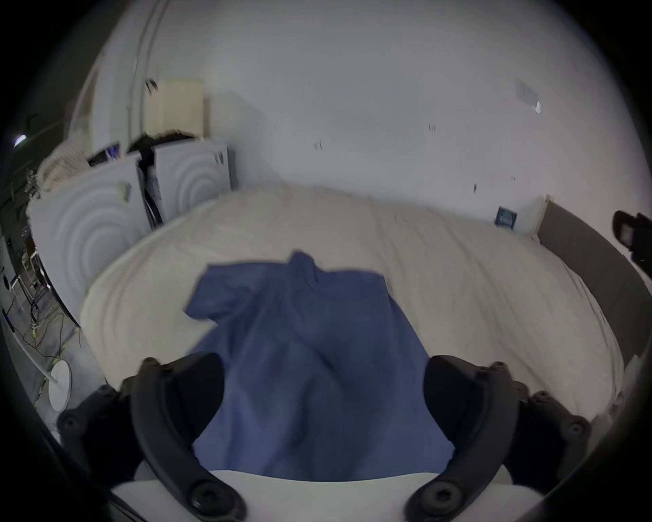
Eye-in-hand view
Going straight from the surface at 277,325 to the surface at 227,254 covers 25.3 centimeters.
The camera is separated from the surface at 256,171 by 118.9 centimeters.
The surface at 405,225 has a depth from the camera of 65.6 centimeters.
